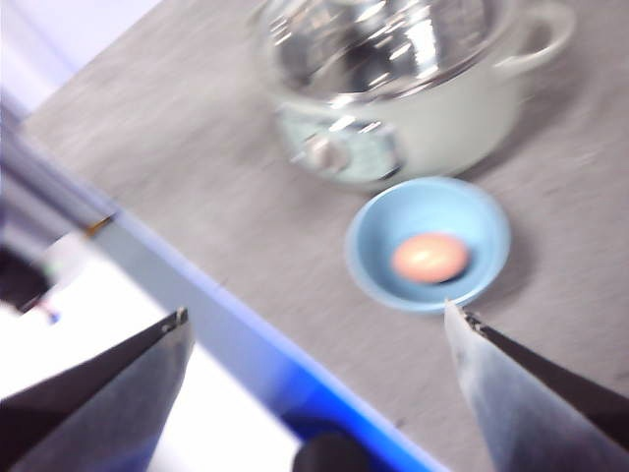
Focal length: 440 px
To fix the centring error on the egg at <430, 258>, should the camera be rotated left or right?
right
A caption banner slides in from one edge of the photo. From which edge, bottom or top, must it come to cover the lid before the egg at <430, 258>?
top
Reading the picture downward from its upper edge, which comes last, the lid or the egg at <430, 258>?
the egg
